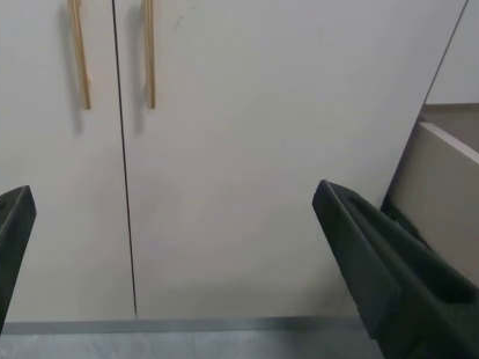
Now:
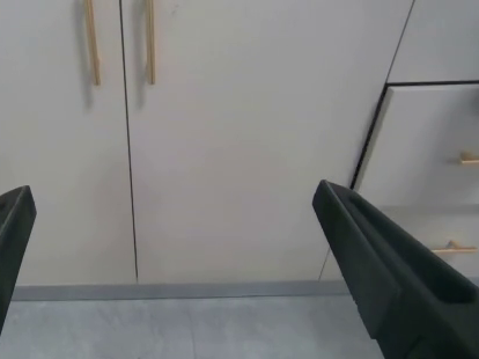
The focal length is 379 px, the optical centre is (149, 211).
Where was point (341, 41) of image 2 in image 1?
[375, 57]
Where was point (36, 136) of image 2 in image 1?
[19, 164]
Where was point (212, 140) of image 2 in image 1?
[221, 169]
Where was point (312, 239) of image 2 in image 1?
[332, 273]
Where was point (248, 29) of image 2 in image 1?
[265, 44]
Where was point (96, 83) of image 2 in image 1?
[87, 107]
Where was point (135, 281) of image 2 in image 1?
[134, 317]
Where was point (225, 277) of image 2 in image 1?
[233, 312]
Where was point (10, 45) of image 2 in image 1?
out of view
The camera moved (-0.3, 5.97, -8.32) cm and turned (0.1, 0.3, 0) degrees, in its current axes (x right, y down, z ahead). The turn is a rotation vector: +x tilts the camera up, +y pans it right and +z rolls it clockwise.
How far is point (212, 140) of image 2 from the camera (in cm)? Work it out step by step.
Match in image 1: (221, 169)
Lens distortion: small
Corrected for the turn = (221, 169) rotated by (-0.1, -0.3, 0) degrees = (219, 170)
Shift in y = 170 - 140 = 30 px
Pixels from centre = 170 - 211 = -41 px
Depth = (focal length × move down - pixels from centre × move ahead) / shift = (379 × 5.97 - (-41) × (-8.32)) / 30 = (2262.63 - 341.12) / 30 = 1921.51 / 30 = 64.1 cm
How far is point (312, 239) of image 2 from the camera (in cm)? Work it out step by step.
Match in image 1: (332, 273)
Lens distortion: small
Corrected for the turn = (332, 273) rotated by (-0.1, -0.3, 0) degrees = (330, 274)
Shift in y = 274 - 239 = 35 px
Pixels from centre = 274 - 211 = 63 px
Depth = (focal length × move down - pixels from centre × move ahead) / shift = (379 × 5.97 - 63 × (-8.32)) / 35 = (2262.63 - (-524.16)) / 35 = 2786.79 / 35 = 79.6 cm
